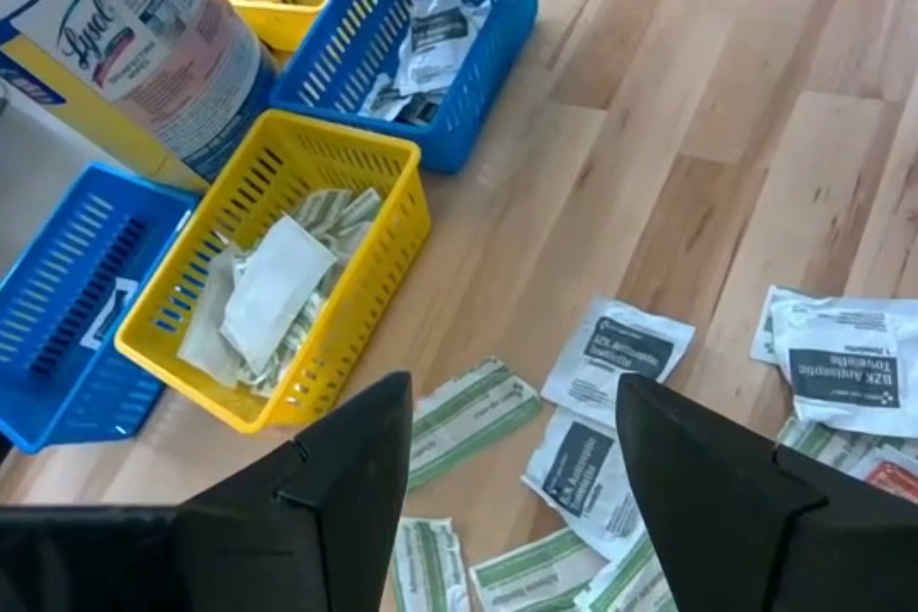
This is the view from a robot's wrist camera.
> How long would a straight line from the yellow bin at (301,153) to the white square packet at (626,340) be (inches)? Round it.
8 in
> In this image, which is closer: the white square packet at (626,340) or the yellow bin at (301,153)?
the white square packet
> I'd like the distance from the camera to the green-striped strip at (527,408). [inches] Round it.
10 in
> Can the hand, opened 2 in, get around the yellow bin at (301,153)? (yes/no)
no
